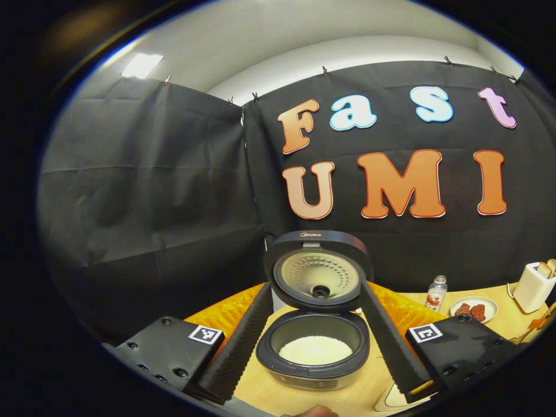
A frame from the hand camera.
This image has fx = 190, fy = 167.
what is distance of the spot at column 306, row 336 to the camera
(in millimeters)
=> 393 millimeters.
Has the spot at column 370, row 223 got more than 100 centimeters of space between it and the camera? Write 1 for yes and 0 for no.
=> 0
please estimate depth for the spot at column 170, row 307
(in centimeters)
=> 64 centimeters.
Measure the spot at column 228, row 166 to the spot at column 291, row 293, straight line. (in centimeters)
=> 98 centimeters.
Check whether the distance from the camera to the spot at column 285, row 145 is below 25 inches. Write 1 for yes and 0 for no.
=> 0
